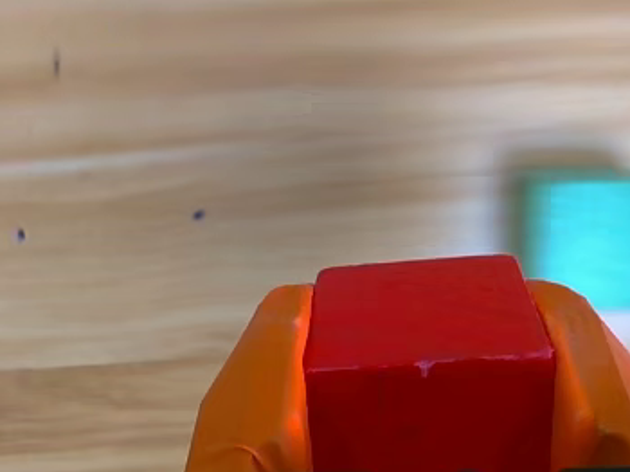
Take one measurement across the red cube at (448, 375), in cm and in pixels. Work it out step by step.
True size ≈ 4.0 cm
Edges: (307, 381), (557, 372)
Size in pixels = sqrt((557 - 307)^2 + (381 - 372)^2) = 250 px
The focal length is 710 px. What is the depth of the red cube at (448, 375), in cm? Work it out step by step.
Distance from the camera = focal length * true size / size in pixels = 710 * 4.0 / 250 = 11.4 cm
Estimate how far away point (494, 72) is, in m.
0.241
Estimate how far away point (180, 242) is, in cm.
25.8
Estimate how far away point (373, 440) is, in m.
0.117
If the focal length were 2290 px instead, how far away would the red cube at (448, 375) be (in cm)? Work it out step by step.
Distance from the camera = focal length * true size / size in pixels = 2290 * 4.0 / 250 = 36.6 cm
